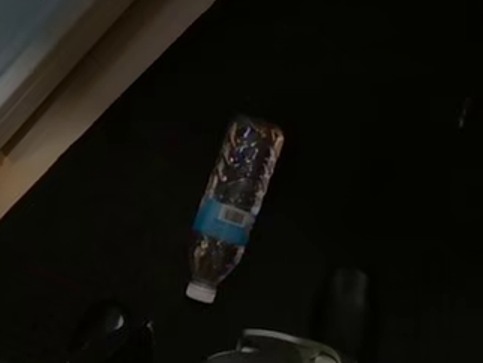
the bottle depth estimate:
641 mm
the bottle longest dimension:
201 mm
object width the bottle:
58 mm
